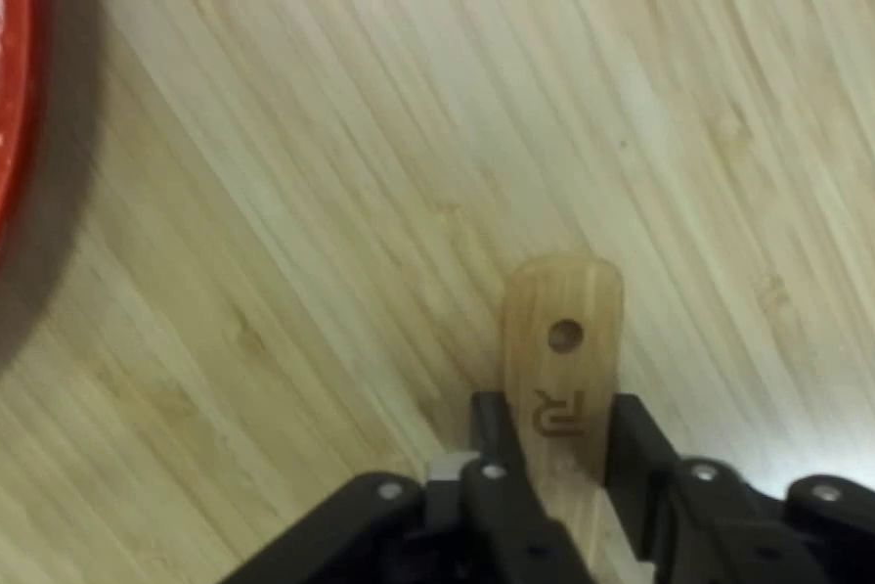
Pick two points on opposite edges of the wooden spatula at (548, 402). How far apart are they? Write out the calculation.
Actual span ≈ 2.3 cm
Edge pixels: (507, 399), (610, 408)
Span in the image = √((610 - 507)² + (408 - 399)²) = 103 px
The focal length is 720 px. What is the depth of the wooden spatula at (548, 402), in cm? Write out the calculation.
Depth = focal length · actual span / span in the image = 720 · 2.3 / 103 = 16.1 cm
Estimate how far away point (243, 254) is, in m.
0.17
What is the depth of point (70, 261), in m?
0.17
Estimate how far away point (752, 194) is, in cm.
16.3
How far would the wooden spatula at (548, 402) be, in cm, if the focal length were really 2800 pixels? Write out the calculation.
Depth = focal length · actual span / span in the image = 2800 · 2.3 / 103 = 62.5 cm
